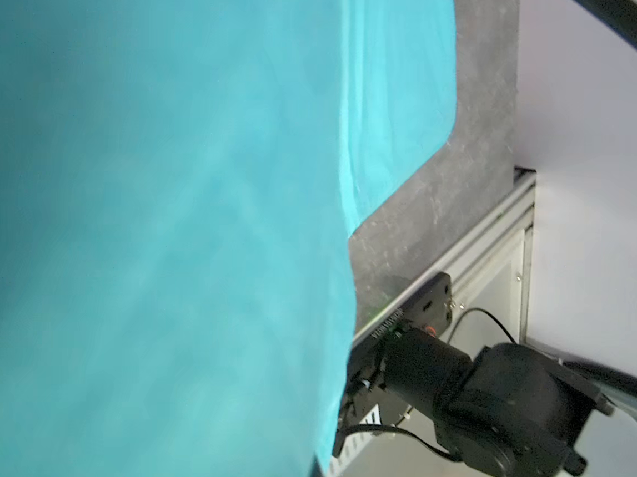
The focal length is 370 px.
Which one is farther, camera-wise: the point at [500, 280] or the point at [370, 396]? Format: JSON
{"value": "point at [500, 280]"}

Depth check: is the point at [571, 110] in front of the point at [387, 192] from the camera's point of view? Format: JSON
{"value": false}

I'd like the distance from the camera to the point at [571, 316]. (in cm) Format: JSON
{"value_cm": 61.3}

The point at [409, 395] — depth? (in cm) Format: JSON
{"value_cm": 35.2}

